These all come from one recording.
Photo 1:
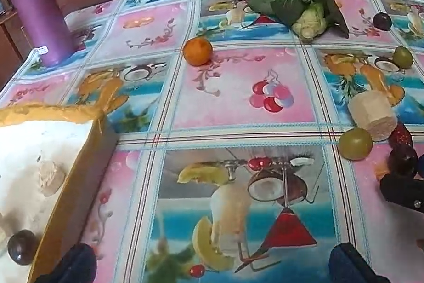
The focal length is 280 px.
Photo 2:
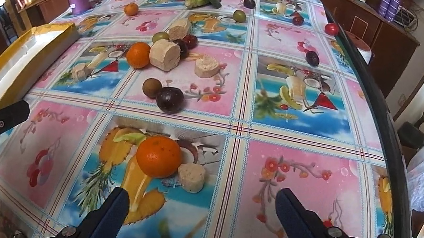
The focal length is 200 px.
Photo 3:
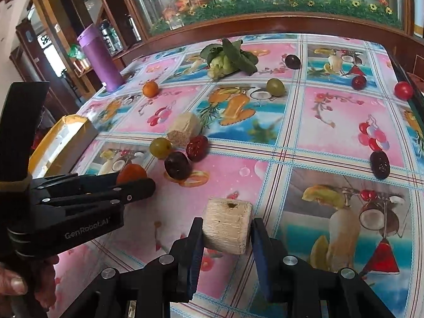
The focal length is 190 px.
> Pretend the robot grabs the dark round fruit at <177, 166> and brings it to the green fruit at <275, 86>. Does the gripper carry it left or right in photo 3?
right
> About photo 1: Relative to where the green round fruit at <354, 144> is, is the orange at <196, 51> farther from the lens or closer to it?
farther
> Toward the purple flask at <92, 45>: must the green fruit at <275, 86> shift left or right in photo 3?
left
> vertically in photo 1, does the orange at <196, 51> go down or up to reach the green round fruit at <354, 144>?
down
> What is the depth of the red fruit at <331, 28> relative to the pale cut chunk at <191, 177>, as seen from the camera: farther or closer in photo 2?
farther
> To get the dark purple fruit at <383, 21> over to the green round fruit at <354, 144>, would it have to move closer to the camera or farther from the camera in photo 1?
closer
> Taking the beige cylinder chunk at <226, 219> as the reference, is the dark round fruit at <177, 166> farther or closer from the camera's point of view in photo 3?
farther
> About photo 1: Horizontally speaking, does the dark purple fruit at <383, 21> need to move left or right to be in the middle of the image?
left
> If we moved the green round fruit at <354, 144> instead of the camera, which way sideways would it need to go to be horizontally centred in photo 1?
left
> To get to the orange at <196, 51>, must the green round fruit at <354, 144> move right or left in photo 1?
left
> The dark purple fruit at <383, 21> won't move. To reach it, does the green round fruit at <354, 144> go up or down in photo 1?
up
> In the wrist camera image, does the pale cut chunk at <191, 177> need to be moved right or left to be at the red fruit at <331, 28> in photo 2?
right
